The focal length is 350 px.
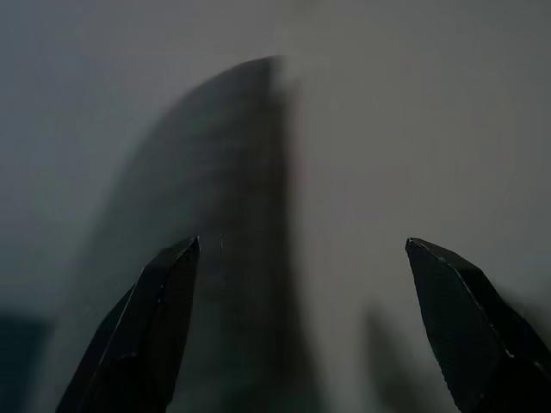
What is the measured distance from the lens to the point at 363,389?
0.484ft

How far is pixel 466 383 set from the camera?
0.253 ft

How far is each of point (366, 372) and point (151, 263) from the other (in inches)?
4.26

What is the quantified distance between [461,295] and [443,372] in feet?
0.07

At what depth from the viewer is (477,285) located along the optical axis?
0.259 feet

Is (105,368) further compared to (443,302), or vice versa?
(443,302)

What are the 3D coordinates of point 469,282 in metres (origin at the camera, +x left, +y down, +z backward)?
(-0.044, 0.018, -0.079)

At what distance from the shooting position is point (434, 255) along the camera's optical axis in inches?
3.68

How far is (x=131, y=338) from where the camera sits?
0.221 ft

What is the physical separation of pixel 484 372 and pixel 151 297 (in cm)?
7.1

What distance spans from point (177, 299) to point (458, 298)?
66mm

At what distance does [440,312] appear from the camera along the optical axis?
89 mm

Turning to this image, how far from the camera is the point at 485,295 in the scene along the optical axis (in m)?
0.08

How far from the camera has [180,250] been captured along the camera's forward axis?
9.7 centimetres

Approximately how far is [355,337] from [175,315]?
109 mm

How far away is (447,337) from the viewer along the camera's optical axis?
0.280 ft

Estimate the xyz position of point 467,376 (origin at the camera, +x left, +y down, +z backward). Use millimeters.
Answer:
(-42, 38, -76)

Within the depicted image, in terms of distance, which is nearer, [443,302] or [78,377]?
[78,377]

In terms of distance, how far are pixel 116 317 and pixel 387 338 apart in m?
0.12

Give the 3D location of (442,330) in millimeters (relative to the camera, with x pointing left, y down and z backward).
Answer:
(-42, 32, -88)
